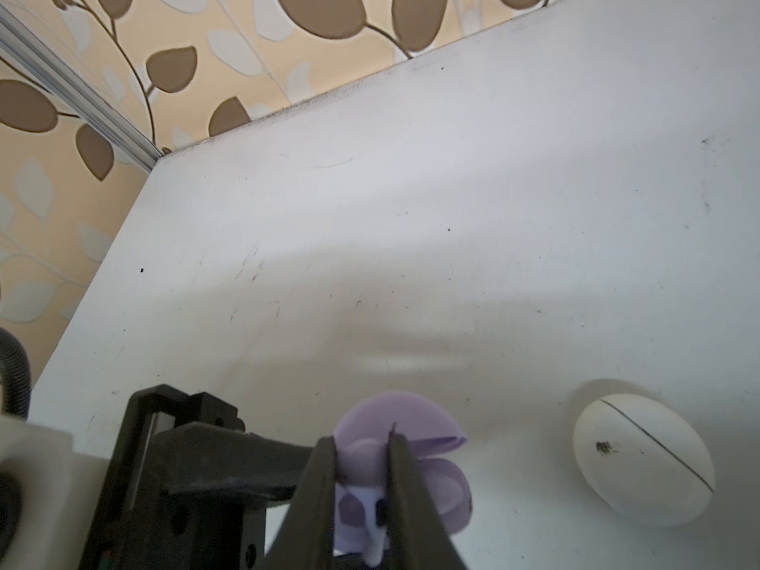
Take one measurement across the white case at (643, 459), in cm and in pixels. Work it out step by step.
Real size ≈ 4.9 cm
Edges: (604, 500), (684, 419)
Apparent size = √((684 - 604)² + (500 - 419)²) = 114 px
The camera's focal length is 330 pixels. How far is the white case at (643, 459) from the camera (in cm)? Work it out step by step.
Depth = focal length · real size / apparent size = 330 · 4.9 / 114 = 14.2 cm
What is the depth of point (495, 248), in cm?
24.5
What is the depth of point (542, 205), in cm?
24.6
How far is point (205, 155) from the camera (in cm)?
52.9
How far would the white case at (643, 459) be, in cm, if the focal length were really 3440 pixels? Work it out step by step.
Depth = focal length · real size / apparent size = 3440 · 4.9 / 114 = 147.9 cm
